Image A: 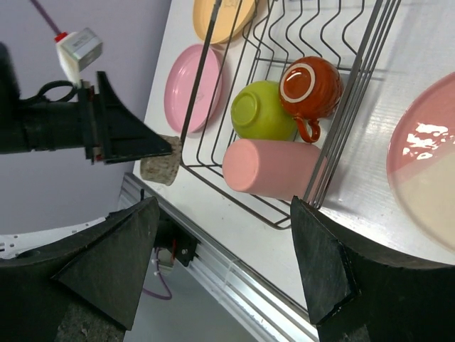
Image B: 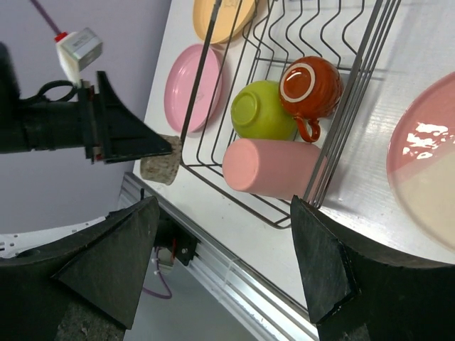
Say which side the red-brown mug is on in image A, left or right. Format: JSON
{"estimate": "right"}

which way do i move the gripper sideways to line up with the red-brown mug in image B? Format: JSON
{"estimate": "right"}

